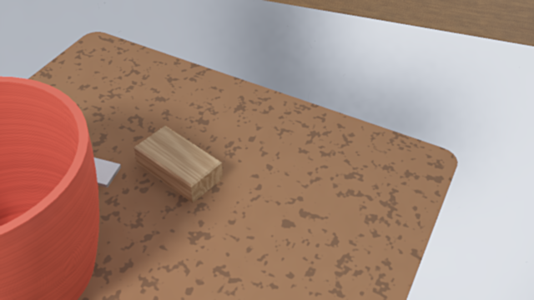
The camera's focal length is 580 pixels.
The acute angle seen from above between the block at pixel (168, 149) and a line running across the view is 40 degrees.
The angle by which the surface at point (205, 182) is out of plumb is 0 degrees.
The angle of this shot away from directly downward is 45 degrees.
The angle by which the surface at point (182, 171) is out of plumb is 90 degrees.
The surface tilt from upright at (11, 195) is 14 degrees.
